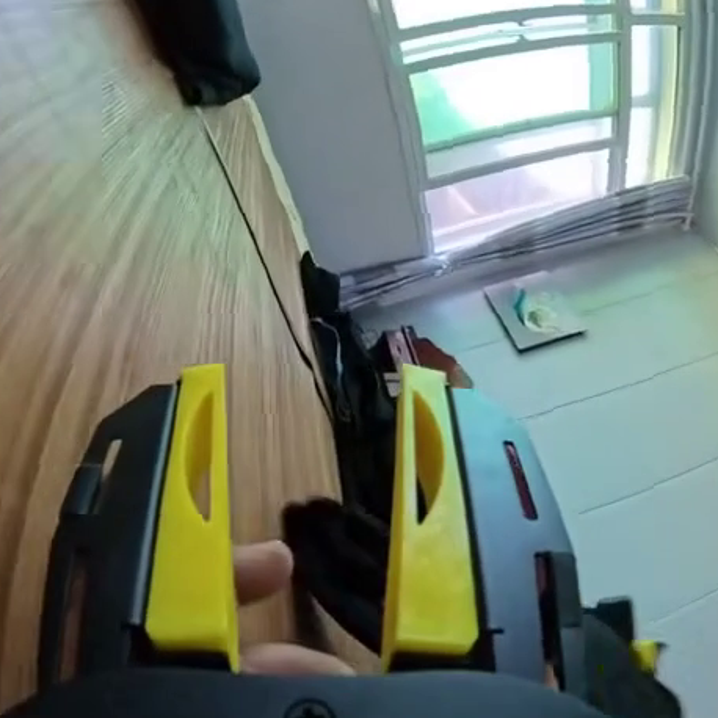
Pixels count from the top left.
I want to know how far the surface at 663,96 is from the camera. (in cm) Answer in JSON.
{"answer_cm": 247}
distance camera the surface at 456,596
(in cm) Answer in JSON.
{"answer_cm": 7}
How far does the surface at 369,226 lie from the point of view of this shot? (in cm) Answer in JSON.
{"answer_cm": 282}
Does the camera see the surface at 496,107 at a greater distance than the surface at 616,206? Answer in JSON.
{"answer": false}
